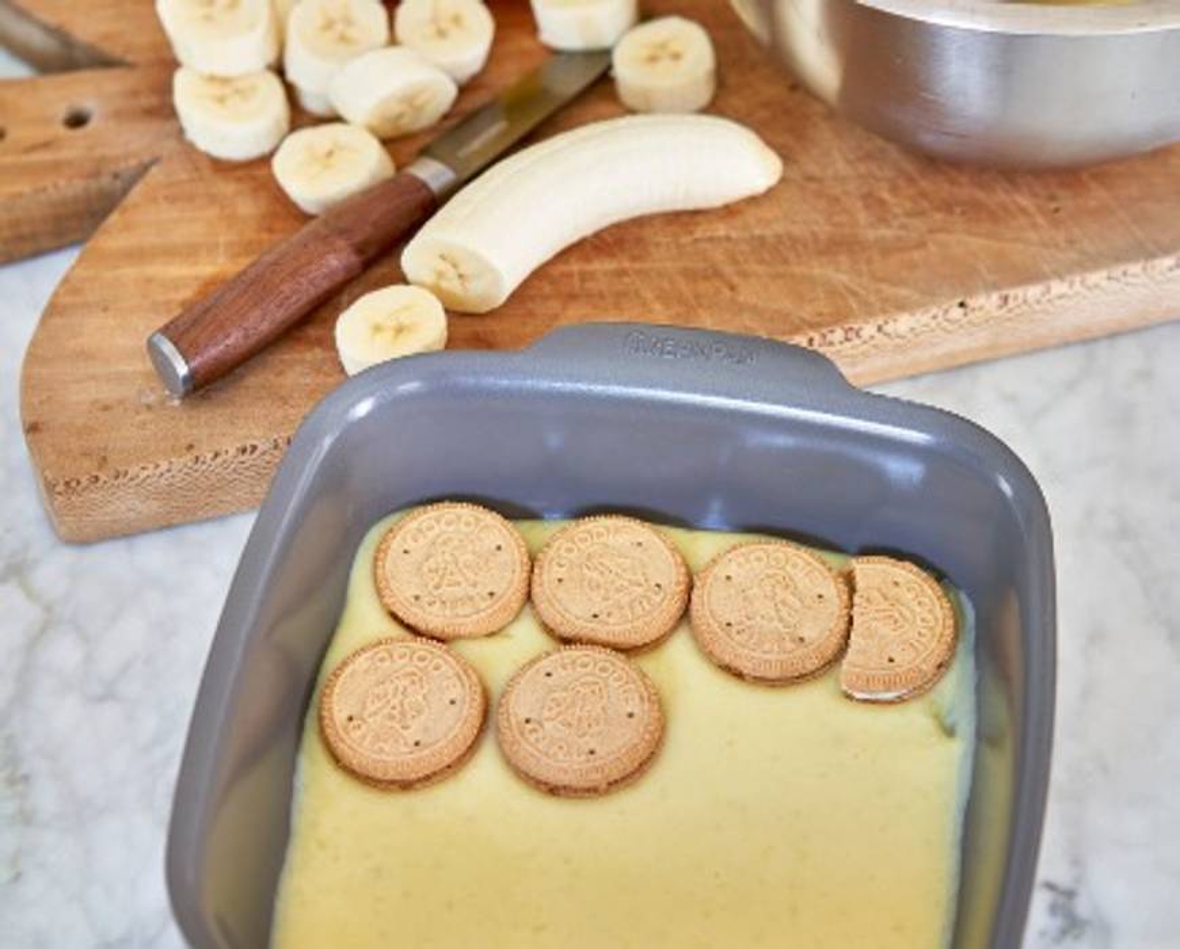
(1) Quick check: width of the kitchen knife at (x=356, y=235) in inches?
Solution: About 0.8 inches across.
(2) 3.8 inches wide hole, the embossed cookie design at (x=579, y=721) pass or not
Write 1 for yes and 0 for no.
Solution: 1
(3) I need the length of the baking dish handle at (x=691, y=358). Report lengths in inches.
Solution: I make the baking dish handle at (x=691, y=358) about 3.6 inches.
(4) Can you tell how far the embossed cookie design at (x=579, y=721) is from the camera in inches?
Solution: That's 31.1 inches.
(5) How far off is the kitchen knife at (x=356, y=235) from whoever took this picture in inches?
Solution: 36.4 inches, roughly.
